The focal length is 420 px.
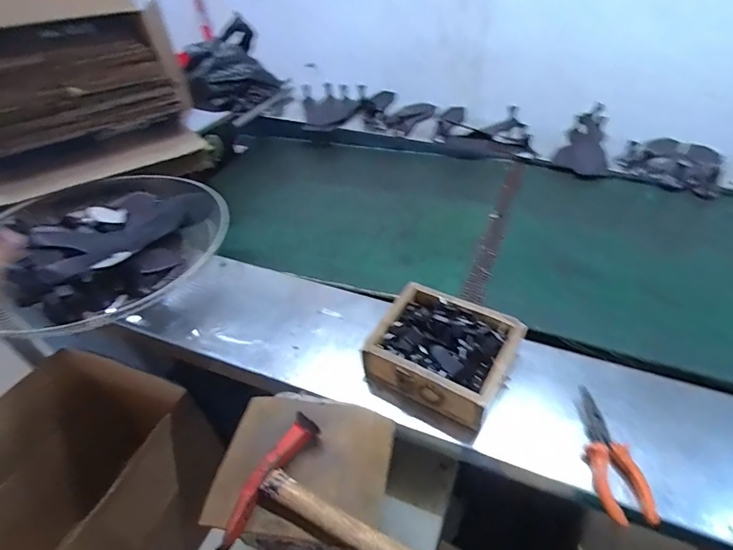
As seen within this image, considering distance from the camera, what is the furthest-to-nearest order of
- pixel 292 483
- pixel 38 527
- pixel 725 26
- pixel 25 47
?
pixel 725 26, pixel 25 47, pixel 38 527, pixel 292 483

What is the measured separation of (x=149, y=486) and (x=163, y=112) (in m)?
0.832

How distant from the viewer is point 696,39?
1.538 m

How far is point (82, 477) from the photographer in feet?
2.745

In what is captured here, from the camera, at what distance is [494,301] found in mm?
708

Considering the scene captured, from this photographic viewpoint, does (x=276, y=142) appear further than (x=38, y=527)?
Yes

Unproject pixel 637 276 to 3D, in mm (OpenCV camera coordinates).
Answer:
(496, 3, 736)

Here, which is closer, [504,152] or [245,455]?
[245,455]

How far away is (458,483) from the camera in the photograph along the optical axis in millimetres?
1028

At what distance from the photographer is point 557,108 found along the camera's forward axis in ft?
6.031

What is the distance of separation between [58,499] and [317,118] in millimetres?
1115

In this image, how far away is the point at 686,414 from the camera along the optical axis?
531 mm

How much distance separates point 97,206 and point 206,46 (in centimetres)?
67.7

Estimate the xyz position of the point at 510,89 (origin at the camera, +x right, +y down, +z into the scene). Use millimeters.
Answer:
(658, -838, 1867)

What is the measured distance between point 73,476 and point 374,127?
1037mm

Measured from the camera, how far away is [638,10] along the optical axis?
5.136 ft

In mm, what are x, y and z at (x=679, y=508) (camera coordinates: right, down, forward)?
(360, 266, 459)

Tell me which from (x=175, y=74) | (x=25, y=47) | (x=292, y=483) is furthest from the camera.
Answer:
(x=175, y=74)

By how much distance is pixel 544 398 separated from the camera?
568 mm

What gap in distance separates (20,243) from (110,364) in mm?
267

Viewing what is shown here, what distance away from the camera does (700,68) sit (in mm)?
1586

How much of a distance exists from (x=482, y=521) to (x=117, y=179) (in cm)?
115.1

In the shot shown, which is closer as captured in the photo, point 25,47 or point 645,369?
point 645,369
